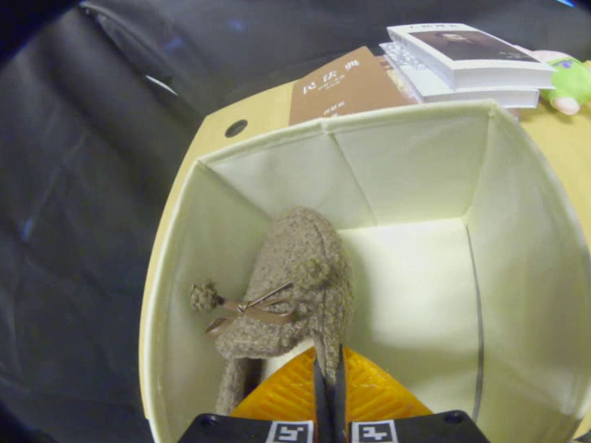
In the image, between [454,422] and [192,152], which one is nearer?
[454,422]

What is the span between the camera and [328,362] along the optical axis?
0.106 meters

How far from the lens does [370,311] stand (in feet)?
0.739

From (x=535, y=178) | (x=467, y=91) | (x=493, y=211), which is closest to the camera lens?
(x=535, y=178)

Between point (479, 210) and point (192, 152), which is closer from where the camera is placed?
point (479, 210)

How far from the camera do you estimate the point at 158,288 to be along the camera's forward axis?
135mm

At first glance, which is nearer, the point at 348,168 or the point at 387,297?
the point at 348,168

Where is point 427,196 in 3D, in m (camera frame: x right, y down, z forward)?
(0.104, -0.025, 0.192)

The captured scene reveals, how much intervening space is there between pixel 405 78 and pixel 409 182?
23.3 cm

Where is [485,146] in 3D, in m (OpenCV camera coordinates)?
(0.111, -0.057, 0.125)

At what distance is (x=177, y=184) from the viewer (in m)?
0.571

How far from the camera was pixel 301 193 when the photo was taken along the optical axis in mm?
212

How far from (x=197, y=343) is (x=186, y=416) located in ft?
0.198

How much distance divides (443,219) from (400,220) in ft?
0.136

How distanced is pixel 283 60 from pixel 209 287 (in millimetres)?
770

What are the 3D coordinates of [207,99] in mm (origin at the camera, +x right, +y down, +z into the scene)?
(-305, -469, 765)

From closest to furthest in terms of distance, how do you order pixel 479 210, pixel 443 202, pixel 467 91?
pixel 479 210, pixel 443 202, pixel 467 91

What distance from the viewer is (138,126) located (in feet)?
2.068

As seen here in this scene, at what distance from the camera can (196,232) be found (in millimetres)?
171

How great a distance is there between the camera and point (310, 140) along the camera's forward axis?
152mm

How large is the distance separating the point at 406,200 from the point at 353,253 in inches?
3.33

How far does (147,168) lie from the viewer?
0.658 meters

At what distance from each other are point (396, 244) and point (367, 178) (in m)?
0.093
